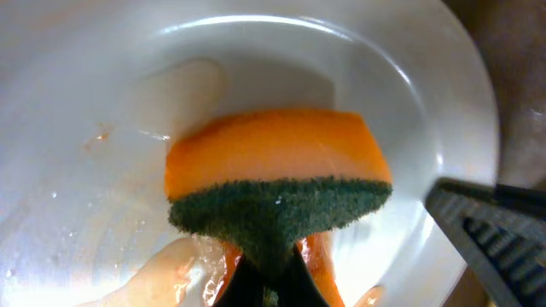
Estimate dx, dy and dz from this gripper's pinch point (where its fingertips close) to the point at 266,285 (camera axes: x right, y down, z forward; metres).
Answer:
(-0.001, 0.002, -0.020)

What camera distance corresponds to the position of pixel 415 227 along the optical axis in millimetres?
137

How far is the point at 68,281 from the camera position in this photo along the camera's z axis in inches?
3.67

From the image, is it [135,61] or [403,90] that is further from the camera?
[403,90]

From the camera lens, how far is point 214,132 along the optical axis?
0.283 ft

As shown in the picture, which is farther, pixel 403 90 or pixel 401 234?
pixel 401 234

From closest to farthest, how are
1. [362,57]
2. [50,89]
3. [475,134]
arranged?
1. [50,89]
2. [362,57]
3. [475,134]

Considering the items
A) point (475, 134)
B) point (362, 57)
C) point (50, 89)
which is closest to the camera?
point (50, 89)

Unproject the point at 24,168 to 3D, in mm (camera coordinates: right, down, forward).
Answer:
(-70, 4, 77)

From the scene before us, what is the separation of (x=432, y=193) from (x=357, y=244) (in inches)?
1.62

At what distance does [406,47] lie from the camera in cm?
9.7

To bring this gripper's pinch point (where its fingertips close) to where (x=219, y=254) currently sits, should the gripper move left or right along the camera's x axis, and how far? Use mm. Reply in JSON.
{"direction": "left", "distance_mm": 19}

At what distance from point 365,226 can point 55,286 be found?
121mm

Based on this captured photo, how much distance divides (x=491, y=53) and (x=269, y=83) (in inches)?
3.66

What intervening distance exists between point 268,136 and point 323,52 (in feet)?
0.107

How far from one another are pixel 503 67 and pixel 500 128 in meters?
0.029

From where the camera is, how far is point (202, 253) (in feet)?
0.338

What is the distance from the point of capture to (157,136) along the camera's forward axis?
84 millimetres

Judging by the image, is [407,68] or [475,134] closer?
[407,68]

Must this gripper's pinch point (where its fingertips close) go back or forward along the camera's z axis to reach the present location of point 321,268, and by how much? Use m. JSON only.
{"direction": "forward", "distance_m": 0.022}

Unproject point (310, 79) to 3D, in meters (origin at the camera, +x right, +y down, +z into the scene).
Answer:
(0.012, -0.024, 0.091)

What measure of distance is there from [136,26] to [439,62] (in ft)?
0.339

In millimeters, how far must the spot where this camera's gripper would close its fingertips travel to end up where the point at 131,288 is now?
54

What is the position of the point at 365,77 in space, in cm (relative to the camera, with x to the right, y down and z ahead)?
(3.2, -2.7, 9.6)

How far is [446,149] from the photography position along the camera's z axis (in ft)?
0.401

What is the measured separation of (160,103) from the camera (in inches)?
3.18

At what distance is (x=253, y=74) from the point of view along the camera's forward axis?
8.5 centimetres
